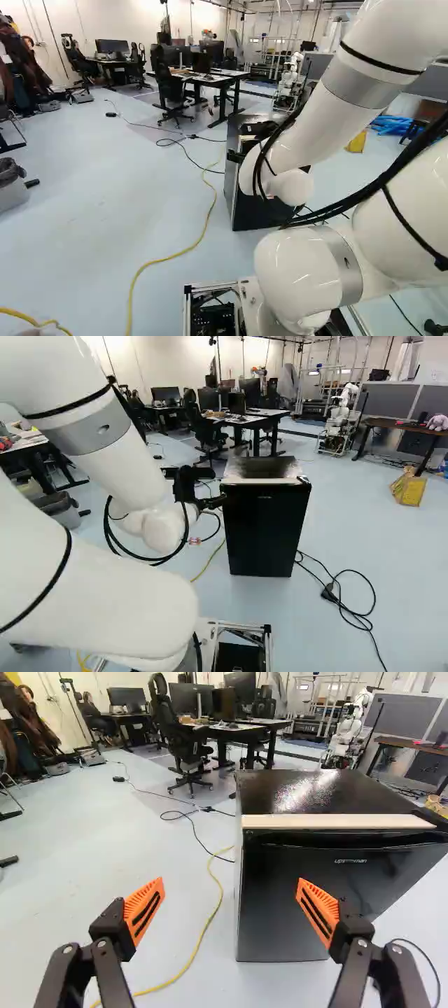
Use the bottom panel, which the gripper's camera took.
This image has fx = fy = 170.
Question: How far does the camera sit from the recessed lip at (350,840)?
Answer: Estimated at 0.34 m.

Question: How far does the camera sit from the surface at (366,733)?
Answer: Estimated at 2.42 m.

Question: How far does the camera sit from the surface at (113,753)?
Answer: Estimated at 4.30 m.

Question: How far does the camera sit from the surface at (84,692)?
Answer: Estimated at 3.86 m.

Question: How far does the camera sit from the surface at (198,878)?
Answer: Estimated at 1.25 m.

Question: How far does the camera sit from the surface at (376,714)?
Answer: Estimated at 2.25 m.

